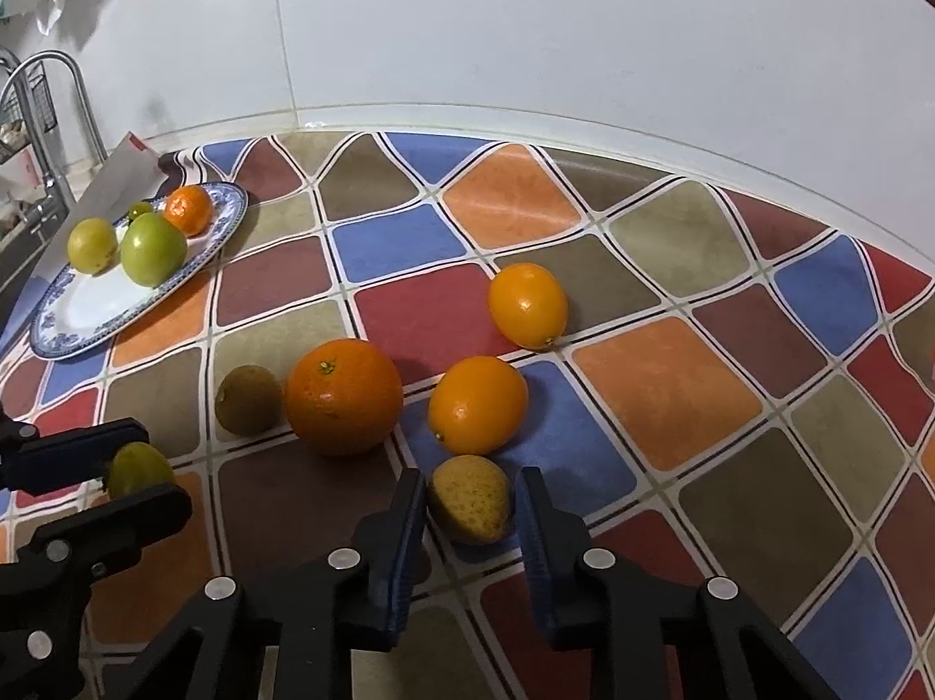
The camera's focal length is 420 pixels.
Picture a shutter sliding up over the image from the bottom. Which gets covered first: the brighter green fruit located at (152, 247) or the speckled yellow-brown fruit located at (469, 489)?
the speckled yellow-brown fruit
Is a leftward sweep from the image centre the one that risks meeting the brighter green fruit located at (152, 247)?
yes
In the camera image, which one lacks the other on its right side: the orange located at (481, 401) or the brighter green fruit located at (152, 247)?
the orange
